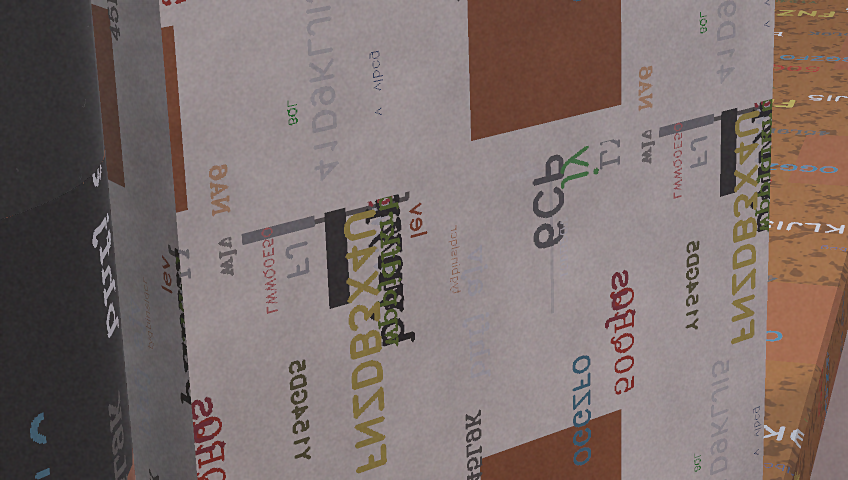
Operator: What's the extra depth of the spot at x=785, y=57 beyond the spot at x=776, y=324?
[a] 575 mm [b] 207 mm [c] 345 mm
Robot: [c]
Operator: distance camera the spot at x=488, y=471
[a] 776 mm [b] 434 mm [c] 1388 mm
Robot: [b]
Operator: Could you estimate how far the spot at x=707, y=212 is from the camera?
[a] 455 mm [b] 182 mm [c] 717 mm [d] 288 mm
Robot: [a]
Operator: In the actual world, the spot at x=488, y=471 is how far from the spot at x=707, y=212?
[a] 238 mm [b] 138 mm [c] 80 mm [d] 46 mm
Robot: [c]
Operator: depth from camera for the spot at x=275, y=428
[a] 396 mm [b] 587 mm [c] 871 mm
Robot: [a]
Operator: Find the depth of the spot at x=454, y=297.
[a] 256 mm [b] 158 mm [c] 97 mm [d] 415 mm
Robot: [d]
